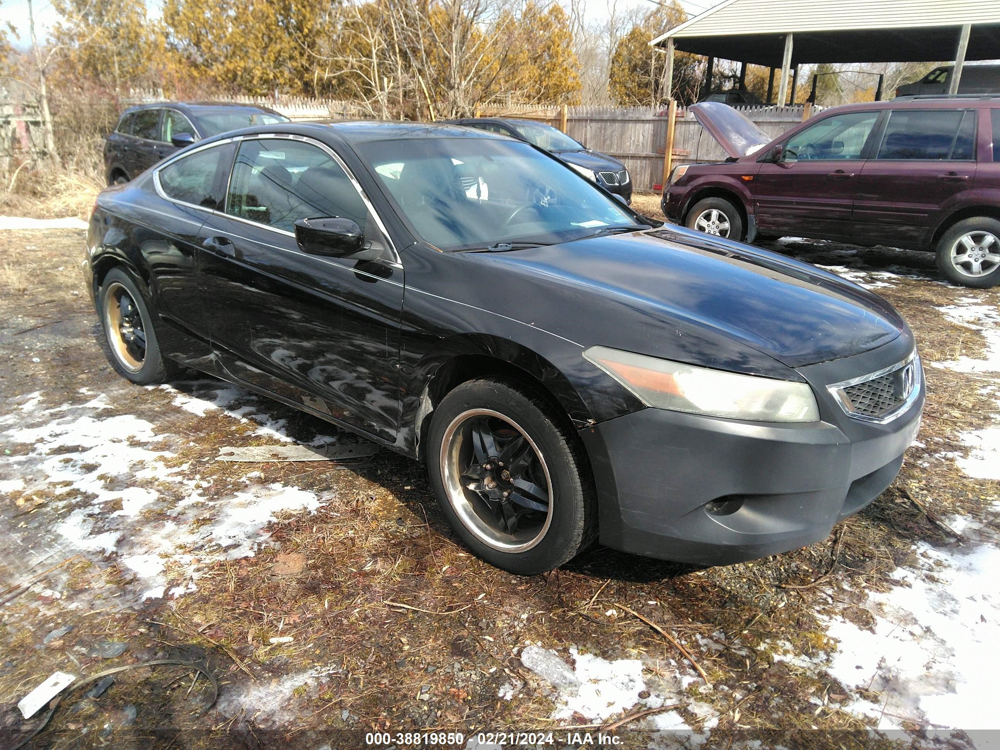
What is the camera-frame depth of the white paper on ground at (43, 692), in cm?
215.4
